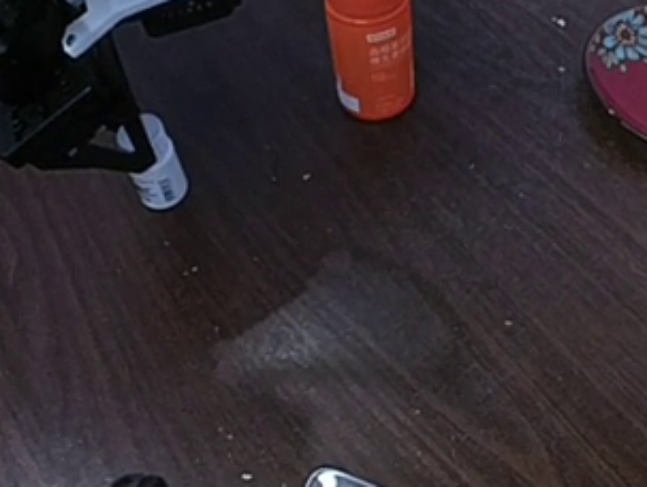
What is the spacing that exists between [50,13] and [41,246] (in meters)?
0.19

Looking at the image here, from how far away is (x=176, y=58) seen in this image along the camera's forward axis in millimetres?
551

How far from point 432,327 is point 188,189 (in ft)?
0.61

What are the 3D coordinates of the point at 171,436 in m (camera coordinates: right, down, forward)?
(-0.083, 0.104, 0.377)

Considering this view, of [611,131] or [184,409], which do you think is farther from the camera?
[611,131]

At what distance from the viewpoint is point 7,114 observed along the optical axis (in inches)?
13.41

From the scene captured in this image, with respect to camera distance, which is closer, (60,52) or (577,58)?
(60,52)

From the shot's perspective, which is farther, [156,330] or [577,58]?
[577,58]

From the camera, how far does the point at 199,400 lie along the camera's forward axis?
387mm

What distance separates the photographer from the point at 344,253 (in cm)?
42.9

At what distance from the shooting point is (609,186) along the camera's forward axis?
1.405ft

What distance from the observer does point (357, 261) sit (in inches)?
16.70

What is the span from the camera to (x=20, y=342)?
421 mm

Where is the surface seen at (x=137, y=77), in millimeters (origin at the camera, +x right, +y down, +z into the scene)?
(-147, -124, 545)

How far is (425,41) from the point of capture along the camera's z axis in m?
0.53

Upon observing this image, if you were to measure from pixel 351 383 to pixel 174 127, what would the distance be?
9.20 inches

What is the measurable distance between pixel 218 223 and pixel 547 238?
0.20 m

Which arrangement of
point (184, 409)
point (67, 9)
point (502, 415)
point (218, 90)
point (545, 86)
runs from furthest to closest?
point (218, 90) → point (545, 86) → point (184, 409) → point (502, 415) → point (67, 9)

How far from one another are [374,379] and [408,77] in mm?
203

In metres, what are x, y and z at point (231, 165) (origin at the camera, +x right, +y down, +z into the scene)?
(-0.061, -0.051, 0.481)

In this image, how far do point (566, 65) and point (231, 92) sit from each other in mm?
247

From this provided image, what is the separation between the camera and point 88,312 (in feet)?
1.40

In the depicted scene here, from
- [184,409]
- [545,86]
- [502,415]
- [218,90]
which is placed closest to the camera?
[502,415]
